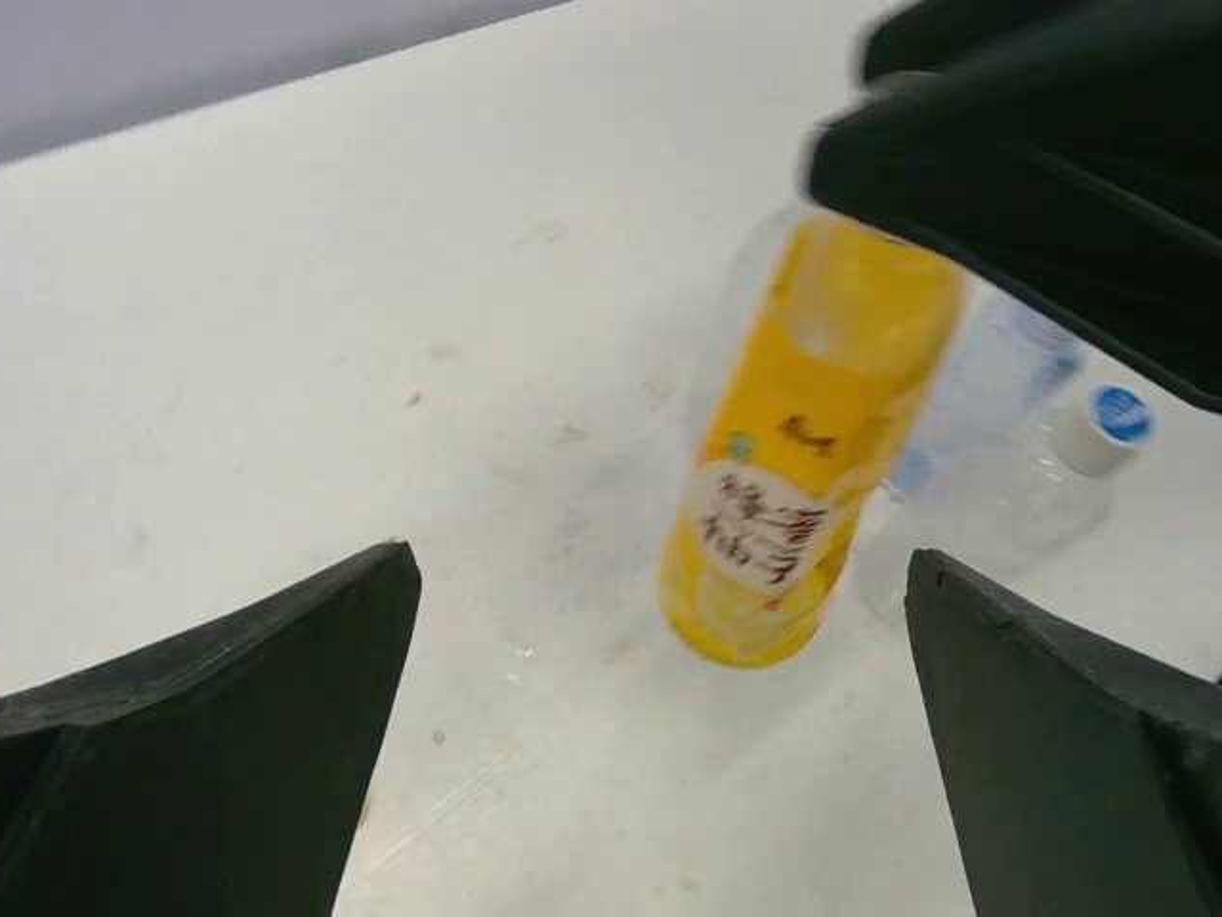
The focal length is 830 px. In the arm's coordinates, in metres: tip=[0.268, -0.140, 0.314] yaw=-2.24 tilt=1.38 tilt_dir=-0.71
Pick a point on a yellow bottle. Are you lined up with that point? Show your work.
Yellow bottle: pixel (862, 300)
Going straight down, the gripper lands at: (559, 784)
Gap right in the image ~ 0.036 m
Gap up in the image ~ 0.053 m
Image right, in the arm's axes = (cos(yaw), sin(yaw)) = (cos(-2.24), sin(-2.24)) = (-0.620, -0.784)
Image up, in the arm's axes = (-sin(yaw), cos(yaw)) = (0.784, -0.620)
Move = gap right * image right + gap up * image up = 0.036 * (-0.620, -0.784) + 0.053 * (0.784, -0.620) = (0.019, -0.061) m
Goal = tip + move = (0.268, -0.140) + (0.019, -0.061) = (0.287, -0.201) m
Distance to move = sqrt(0.019**2 + (-0.061)**2) = 0.064 m
Lined up (within 0.02 m)? 0.064 >= 0.02, so no
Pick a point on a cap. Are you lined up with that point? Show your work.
Cap: pixel (1104, 425)
Going straight down, the gripper lands at: (559, 784)
Gap right in the image ~ 0.182 m
Gap up in the image ~ 0.108 m
Image right, in the arm's axes = (cos(yaw), sin(yaw)) = (cos(-2.24), sin(-2.24)) = (-0.620, -0.784)
Image up, in the arm's axes = (-sin(yaw), cos(yaw)) = (0.784, -0.620)
Move = gap right * image right + gap up * image up = 0.182 * (-0.620, -0.784) + 0.108 * (0.784, -0.620) = (-0.028, -0.210) m
Goal = tip + move = (0.268, -0.140) + (-0.028, -0.210) = (0.240, -0.350) m
Distance to move = sqrt((-0.028)**2 + (-0.210)**2) = 0.212 m
Lined up (within 0.02 m)? 0.212 >= 0.02, so no
